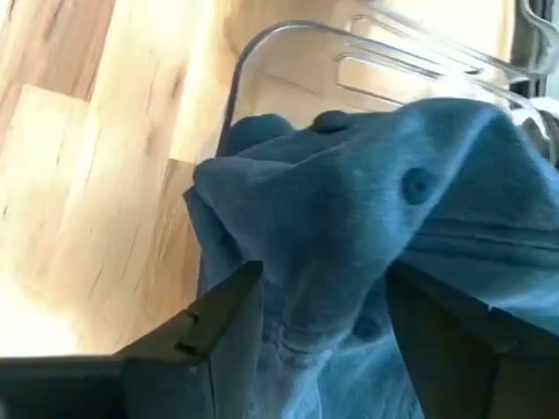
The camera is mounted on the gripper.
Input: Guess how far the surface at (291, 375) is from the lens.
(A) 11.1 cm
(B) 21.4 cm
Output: A
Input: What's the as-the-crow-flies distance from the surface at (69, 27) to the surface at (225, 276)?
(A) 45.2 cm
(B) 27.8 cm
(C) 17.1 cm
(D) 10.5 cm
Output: C
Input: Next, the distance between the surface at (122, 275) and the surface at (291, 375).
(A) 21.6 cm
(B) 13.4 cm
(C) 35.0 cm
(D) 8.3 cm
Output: B
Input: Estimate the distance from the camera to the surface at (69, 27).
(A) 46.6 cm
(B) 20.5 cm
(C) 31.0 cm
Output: B
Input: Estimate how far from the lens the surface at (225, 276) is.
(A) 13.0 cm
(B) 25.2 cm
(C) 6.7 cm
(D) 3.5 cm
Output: A
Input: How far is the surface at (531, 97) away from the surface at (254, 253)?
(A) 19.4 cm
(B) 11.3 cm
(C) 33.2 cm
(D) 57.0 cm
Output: C
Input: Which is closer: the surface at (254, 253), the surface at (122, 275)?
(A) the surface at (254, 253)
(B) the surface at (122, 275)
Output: A
